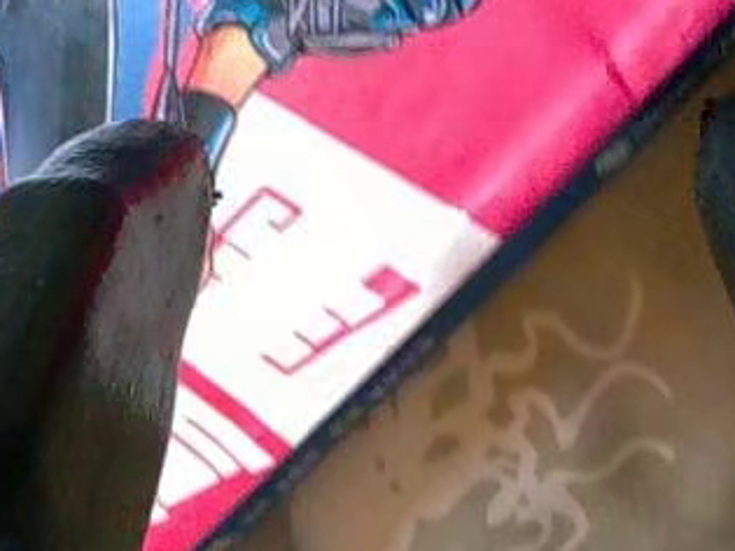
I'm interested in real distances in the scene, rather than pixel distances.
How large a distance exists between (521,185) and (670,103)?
0.75 inches

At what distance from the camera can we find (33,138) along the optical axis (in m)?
0.153

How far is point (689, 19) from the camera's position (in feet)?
0.295

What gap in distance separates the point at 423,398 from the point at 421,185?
0.115 ft

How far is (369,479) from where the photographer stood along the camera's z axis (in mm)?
139

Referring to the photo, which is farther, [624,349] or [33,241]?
[624,349]

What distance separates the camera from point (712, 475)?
123mm

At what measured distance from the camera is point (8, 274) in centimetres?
6.5

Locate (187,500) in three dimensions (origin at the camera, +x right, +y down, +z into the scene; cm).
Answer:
(-2.7, 3.4, 14.4)

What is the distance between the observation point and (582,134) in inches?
3.89

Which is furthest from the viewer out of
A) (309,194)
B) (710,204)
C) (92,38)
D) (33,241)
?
(92,38)

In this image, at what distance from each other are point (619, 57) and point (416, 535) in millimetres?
77

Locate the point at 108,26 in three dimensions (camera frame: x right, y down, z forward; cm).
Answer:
(-3.9, -3.7, 14.1)

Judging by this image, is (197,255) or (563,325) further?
(563,325)

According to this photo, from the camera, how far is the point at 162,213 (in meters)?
0.085

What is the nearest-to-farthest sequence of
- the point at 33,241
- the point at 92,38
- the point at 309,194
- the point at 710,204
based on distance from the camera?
the point at 33,241 < the point at 710,204 < the point at 309,194 < the point at 92,38

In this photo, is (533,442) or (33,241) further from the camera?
(533,442)

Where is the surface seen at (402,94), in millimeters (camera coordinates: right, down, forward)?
(4, -22, 112)

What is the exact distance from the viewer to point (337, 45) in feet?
0.383

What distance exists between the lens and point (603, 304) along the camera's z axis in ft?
0.404

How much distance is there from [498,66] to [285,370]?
52mm

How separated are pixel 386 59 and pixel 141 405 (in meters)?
0.054

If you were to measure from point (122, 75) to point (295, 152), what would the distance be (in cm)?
3.5
